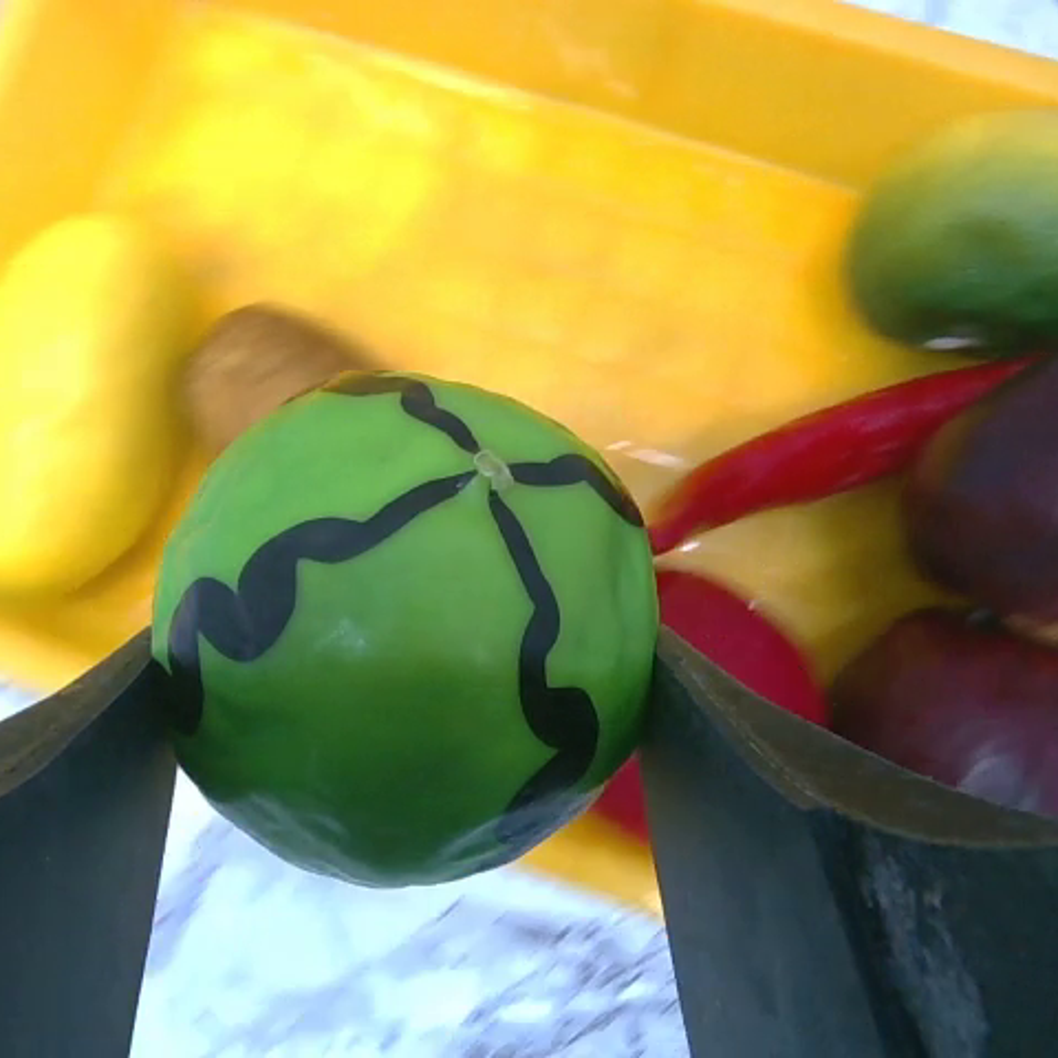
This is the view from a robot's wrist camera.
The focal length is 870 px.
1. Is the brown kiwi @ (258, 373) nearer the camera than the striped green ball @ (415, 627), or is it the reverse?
The striped green ball sits closer.
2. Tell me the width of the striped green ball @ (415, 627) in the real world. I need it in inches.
Something like 2.7 inches.
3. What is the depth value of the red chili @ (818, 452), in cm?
Approximately 25.4 centimeters.
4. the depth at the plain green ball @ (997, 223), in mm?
221 millimeters, roughly.
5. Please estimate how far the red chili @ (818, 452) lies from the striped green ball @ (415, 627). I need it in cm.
Around 19.6 centimeters.
